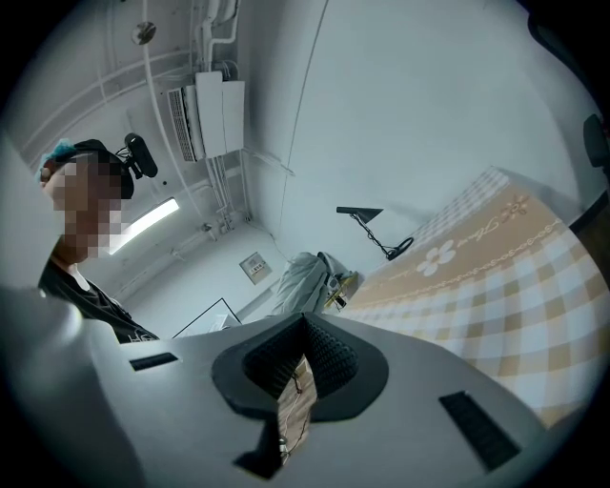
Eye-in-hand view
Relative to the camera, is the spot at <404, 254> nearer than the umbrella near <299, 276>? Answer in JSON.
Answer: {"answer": false}
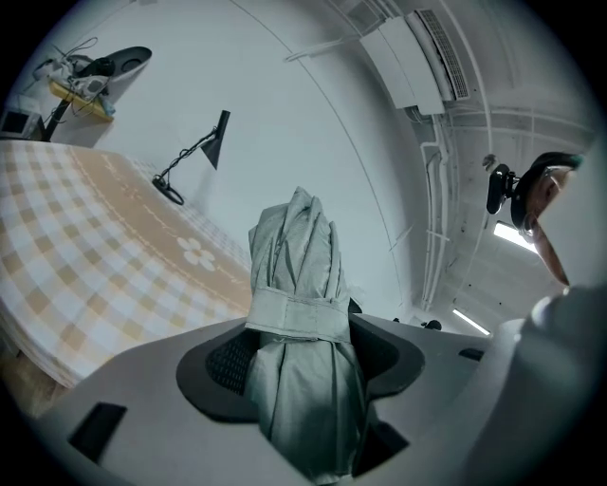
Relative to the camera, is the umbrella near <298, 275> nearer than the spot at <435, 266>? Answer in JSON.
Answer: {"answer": true}
